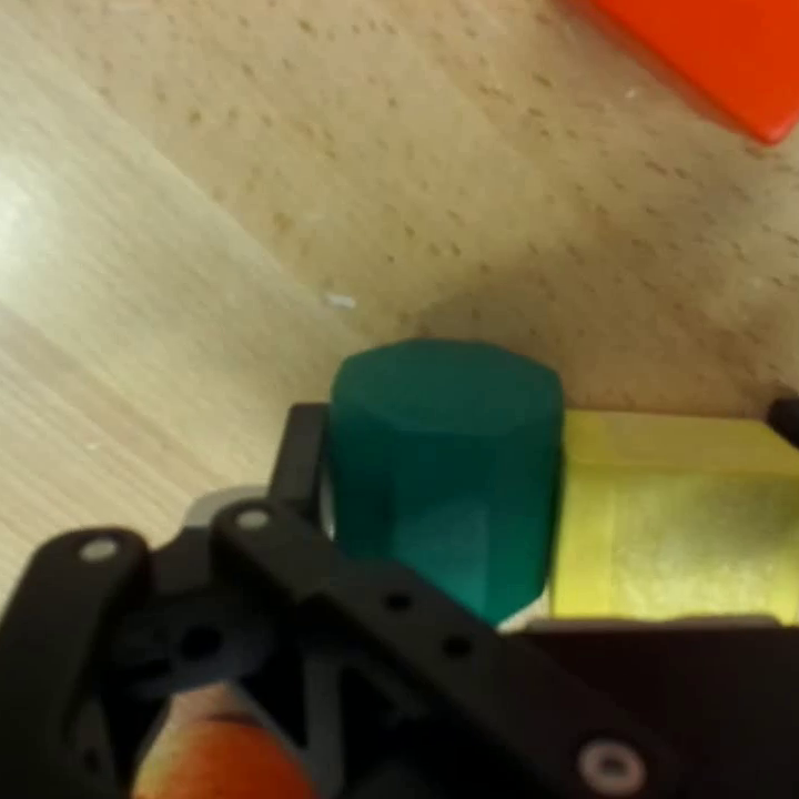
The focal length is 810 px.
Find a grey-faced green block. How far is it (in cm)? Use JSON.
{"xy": [445, 406], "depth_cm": 13.3}
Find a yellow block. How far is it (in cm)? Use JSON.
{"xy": [691, 492], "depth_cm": 13.1}
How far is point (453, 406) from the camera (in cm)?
13.3
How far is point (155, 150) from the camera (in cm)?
15.4
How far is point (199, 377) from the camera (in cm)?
17.3
